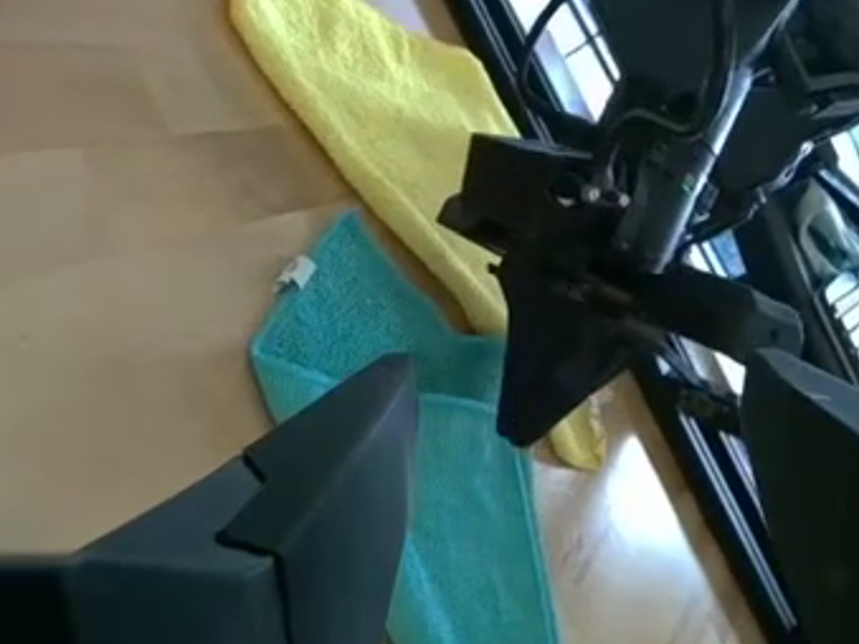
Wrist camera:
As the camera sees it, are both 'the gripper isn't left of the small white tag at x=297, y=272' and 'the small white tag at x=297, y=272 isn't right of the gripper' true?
yes
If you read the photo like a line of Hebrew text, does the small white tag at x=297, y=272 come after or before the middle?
after
